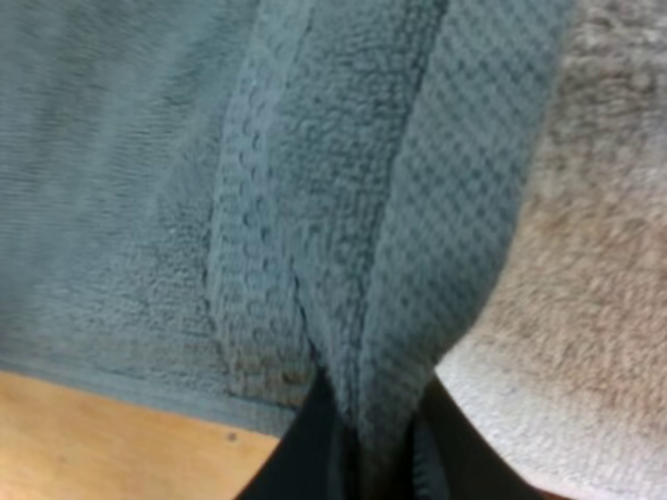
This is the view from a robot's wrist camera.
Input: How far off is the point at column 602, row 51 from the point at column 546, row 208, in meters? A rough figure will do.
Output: 0.04
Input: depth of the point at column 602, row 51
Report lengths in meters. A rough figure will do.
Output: 0.15
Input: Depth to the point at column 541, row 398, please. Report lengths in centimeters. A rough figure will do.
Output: 18
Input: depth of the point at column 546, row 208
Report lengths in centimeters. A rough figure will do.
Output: 16
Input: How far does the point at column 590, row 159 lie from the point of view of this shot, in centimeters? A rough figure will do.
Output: 15
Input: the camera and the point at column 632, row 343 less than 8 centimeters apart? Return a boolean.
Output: False
